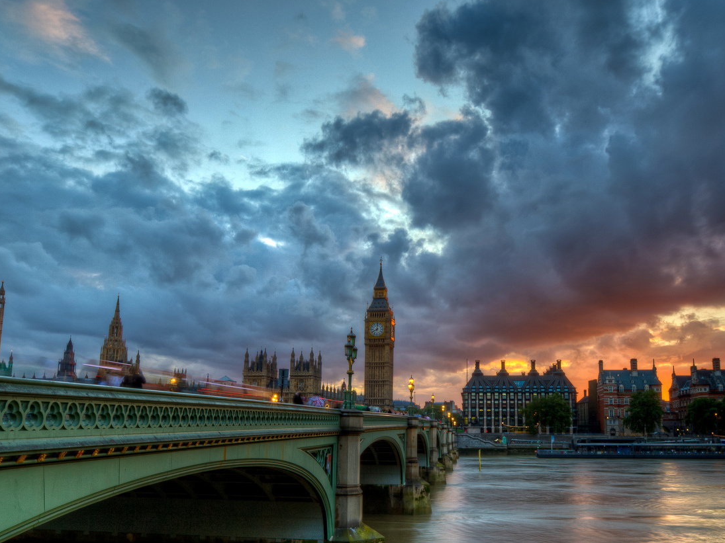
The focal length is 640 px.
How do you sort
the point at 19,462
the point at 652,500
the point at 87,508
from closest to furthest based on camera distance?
1. the point at 19,462
2. the point at 87,508
3. the point at 652,500

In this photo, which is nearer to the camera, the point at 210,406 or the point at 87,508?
the point at 210,406

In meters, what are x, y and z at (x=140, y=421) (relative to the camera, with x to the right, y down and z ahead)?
(-3.39, 2.38, 9.95)

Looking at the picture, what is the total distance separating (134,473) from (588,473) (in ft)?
240

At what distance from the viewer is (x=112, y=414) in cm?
921

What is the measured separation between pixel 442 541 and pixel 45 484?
2475 cm

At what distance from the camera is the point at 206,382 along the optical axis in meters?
16.0

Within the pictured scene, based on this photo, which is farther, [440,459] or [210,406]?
[440,459]

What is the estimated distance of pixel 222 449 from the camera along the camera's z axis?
1297 cm

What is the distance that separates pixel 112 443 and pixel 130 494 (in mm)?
12780

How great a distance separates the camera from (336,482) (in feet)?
67.6

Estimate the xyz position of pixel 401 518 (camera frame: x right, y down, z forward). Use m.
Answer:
(2.41, 15.12, 37.20)

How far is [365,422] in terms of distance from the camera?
96.6 ft

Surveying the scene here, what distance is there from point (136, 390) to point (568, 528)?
29.7 metres

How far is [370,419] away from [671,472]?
5850 cm

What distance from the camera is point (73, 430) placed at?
834cm

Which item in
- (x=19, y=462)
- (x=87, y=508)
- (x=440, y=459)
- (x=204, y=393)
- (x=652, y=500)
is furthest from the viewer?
(x=440, y=459)

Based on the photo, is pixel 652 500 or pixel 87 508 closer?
pixel 87 508

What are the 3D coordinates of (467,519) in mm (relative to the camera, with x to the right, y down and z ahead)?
(6302, 14922, 36354)

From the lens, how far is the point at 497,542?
93.5ft

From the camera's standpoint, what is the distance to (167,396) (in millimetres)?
10981

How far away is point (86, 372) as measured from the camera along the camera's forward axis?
39.3ft

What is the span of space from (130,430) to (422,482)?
116ft
